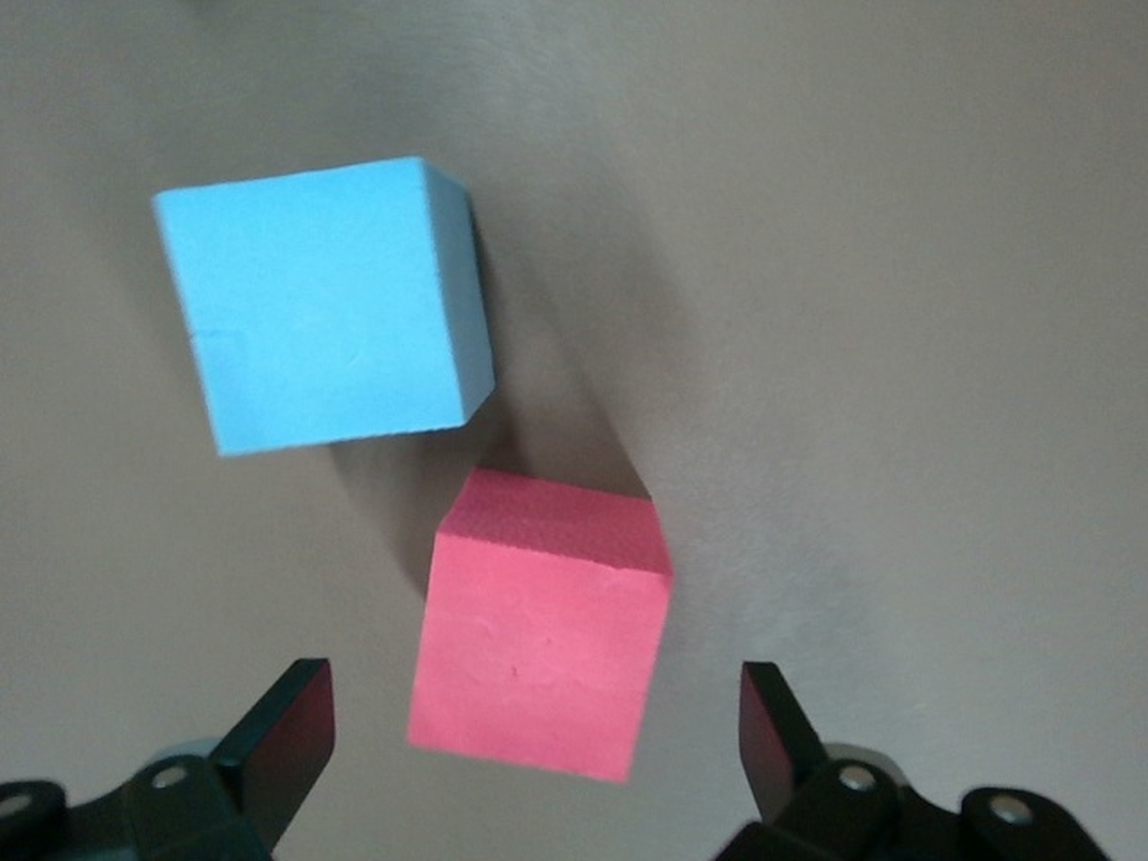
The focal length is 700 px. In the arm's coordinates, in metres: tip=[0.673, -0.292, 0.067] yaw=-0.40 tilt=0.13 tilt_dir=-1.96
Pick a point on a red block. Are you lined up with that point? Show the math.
Red block: pixel (551, 574)
Spot straight below the gripper: (538, 673)
Error right in the picture ≈ 0.005 m
Error up in the picture ≈ 0.027 m
Picture right, in the arm's axes = (cos(yaw), sin(yaw)) = (cos(-0.40), sin(-0.40)) = (0.921, -0.389)
Picture up, in the arm's axes = (-sin(yaw), cos(yaw)) = (0.389, 0.921)
Move = error right · picture right + error up · picture up = 0.005 · (0.921, -0.389) + 0.027 · (0.389, 0.921) = (0.015, 0.023) m
Target = tip + move = (0.673, -0.292) + (0.015, 0.023) = (0.688, -0.269) m
Distance to move = √(0.015² + 0.023²) = 0.027 m
Lined up (within 0.02 m)? 0.027 ≥ 0.02, so no
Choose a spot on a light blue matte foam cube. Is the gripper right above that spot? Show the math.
Light blue matte foam cube: pixel (329, 282)
Spot straight below the gripper: (538, 673)
Error right in the picture ≈ -0.043 m
Error up in the picture ≈ 0.098 m
Picture right, in the arm's axes = (cos(yaw), sin(yaw)) = (cos(-0.40), sin(-0.40)) = (0.921, -0.389)
Picture up, in the arm's axes = (-sin(yaw), cos(yaw)) = (0.389, 0.921)
Move = error right · picture right + error up · picture up = -0.043 · (0.921, -0.389) + 0.098 · (0.389, 0.921) = (-0.001, 0.107) m
Target = tip + move = (0.673, -0.292) + (-0.001, 0.107) = (0.672, -0.185) m
Distance to move = √((-0.001)² + 0.107²) = 0.107 m
Lined up (within 0.02 m)? 0.107 ≥ 0.02, so no
